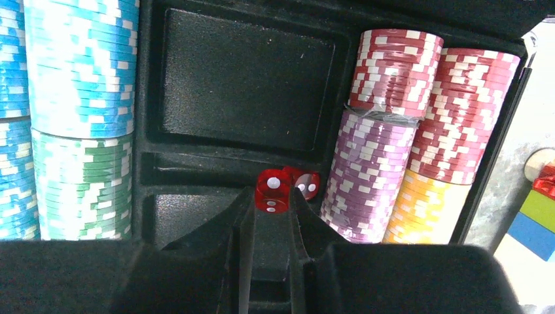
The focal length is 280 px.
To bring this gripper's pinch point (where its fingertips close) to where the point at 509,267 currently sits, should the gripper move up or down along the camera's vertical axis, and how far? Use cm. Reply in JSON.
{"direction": "down", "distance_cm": 6.5}

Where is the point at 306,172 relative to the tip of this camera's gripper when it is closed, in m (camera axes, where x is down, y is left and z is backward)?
(-0.009, -0.019, -0.013)

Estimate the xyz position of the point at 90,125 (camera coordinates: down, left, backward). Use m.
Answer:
(-0.013, 0.081, -0.119)

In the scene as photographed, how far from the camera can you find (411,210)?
0.162 metres

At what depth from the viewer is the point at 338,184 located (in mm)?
154

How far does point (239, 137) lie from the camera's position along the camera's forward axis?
16.7 centimetres

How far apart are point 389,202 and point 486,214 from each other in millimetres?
128

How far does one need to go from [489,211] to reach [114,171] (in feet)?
0.858

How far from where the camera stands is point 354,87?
14.6 centimetres

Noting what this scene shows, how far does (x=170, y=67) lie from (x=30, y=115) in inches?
2.61

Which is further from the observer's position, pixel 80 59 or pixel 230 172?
pixel 230 172

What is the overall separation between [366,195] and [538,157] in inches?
6.25

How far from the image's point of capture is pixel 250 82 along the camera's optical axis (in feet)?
0.523

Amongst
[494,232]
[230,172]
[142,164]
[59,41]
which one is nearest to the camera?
[59,41]

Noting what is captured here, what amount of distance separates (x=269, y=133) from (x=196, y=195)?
5.5 cm

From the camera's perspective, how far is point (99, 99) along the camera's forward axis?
0.387 ft

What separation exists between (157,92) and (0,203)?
85mm

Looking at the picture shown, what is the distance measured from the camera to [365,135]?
0.141 m

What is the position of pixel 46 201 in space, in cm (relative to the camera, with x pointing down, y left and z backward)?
(2.0, 10.6, -12.6)

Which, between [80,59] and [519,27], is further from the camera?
[519,27]

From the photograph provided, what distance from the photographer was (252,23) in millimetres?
149

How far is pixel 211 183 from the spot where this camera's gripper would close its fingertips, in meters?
0.039

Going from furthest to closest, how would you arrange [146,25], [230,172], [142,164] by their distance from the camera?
[230,172] > [142,164] > [146,25]

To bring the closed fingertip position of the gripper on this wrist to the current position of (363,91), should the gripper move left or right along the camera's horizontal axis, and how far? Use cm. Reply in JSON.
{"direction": "right", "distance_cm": 4.6}

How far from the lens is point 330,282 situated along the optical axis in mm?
31

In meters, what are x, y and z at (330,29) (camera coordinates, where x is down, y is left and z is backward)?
(-0.062, -0.023, -0.140)

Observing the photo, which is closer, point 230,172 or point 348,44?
point 348,44
